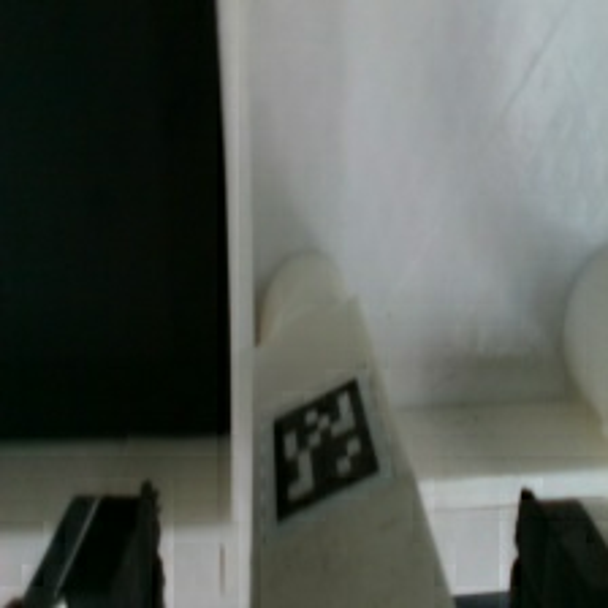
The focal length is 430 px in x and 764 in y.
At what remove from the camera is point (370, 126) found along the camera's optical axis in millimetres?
139

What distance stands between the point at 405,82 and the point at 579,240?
76 millimetres

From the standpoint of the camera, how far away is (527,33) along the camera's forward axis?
140mm

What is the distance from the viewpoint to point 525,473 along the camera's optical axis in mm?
145

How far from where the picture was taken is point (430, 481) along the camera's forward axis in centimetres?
14.2

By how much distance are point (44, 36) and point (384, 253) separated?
109 mm

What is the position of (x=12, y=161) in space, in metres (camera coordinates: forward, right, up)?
(0.126, -0.087, 0.023)

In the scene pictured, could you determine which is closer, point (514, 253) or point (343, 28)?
point (343, 28)

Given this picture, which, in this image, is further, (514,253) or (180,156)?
(514,253)

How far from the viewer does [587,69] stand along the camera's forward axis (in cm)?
14.5

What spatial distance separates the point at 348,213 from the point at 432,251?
0.032 meters

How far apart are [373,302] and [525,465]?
0.060 meters

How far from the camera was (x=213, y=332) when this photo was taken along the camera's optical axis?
0.145 meters

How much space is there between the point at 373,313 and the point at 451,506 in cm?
4.5

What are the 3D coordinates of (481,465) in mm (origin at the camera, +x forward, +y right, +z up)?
(147, 59, -32)

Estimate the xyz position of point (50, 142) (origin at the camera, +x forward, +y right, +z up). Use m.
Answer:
(0.127, -0.076, 0.026)

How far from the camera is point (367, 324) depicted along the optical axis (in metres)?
0.153

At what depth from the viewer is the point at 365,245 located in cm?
14.7

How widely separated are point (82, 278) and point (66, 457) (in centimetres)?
3.6

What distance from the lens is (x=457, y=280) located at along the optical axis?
154 millimetres
